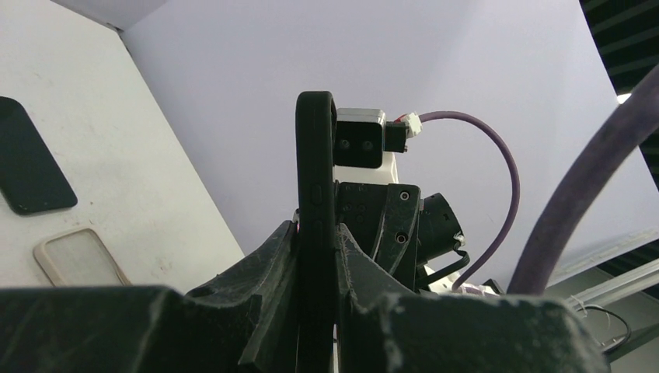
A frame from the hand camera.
(1) Which is at a greater distance from the camera, the dark phone @ (27,167) or point (361,231)?
Solution: The dark phone @ (27,167)
(2) Is point (97,149) or point (440,144) the nearer one?
Solution: Point (97,149)
(3) Which of the two, point (399,208) or point (186,155), is further from the camera?
Solution: Point (186,155)
(4) which of point (517,57) and point (118,274) does the camera see from farther away
Solution: Point (517,57)
